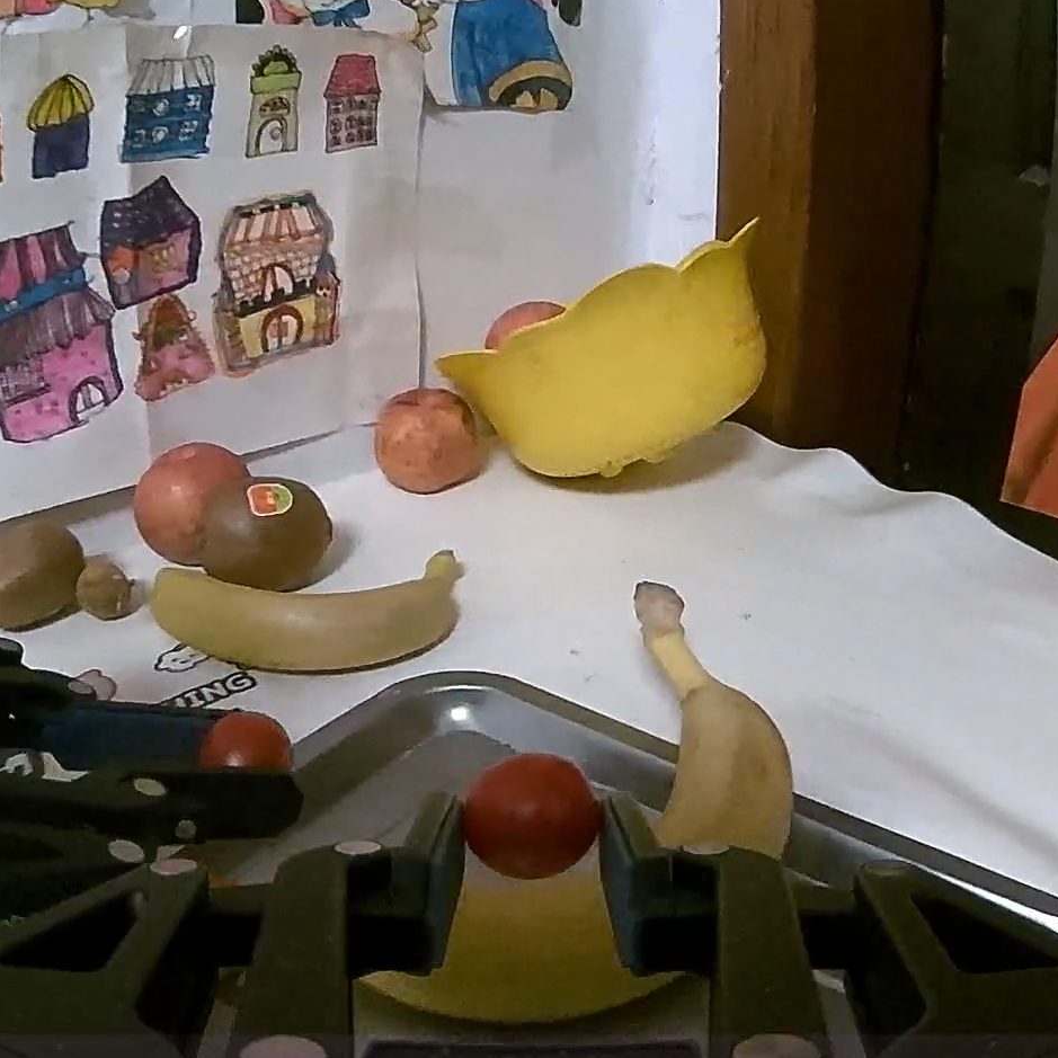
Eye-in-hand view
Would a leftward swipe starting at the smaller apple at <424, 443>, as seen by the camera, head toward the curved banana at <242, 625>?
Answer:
yes
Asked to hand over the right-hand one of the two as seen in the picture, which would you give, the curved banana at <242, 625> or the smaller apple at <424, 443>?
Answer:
the smaller apple
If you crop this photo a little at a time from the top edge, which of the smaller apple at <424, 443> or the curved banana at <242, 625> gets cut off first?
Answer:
the smaller apple
